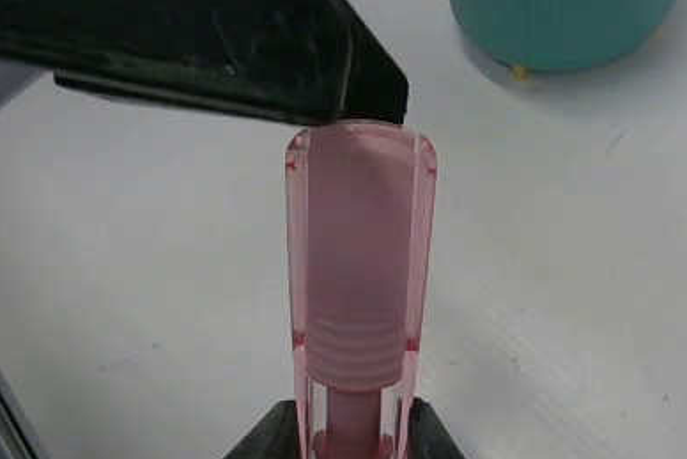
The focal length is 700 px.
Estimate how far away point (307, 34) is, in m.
0.091
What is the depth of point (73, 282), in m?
0.459
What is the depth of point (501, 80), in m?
0.452
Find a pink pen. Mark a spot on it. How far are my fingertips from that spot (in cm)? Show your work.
Where the fingertips would meet: at (352, 421), depth ≈ 14.9 cm
Pink pen: at (358, 176), depth ≈ 11.8 cm
Forward = object depth − fingertip depth = 11.8 − 14.9 = -3.1 cm
Right of the fingertips ≈ 0.2 cm
Down from the fingertips ≈ -4.5 cm
Straight-line distance = √(forward² + right² + down²) = √((-3.1)² + 0.2² + (-4.5)²) = 5.5 cm
